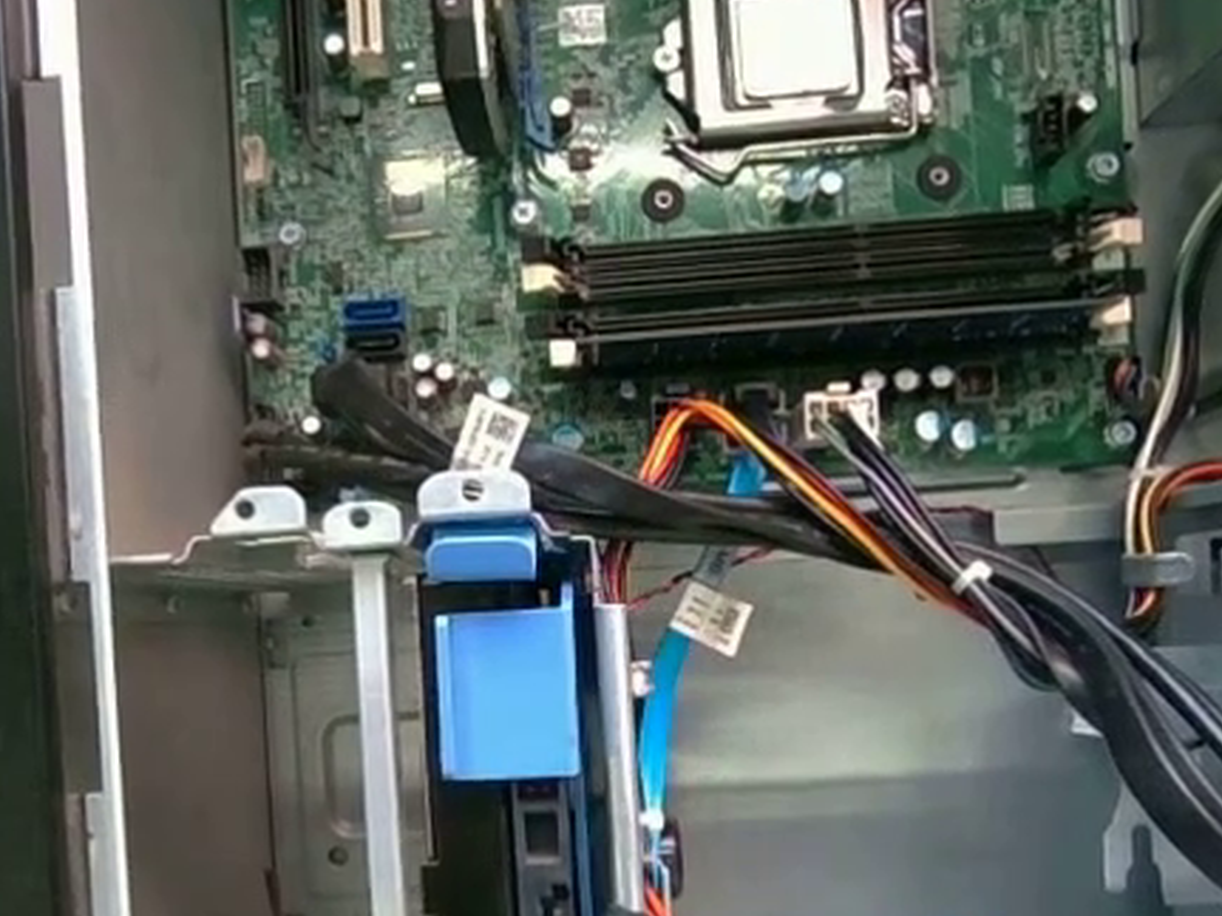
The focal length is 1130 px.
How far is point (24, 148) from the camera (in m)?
0.166
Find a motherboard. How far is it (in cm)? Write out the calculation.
Position in the image: (574, 177)
Opposite edges: (239, 204), (1129, 204)
Apparent span = 1129 - 239 = 890 px
Real span ~ 24.4 cm
Depth = focal length * real span / apparent span = 1130 * 24.4 / 890 = 31.0 cm
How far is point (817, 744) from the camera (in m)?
0.328
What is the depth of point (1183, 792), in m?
0.204
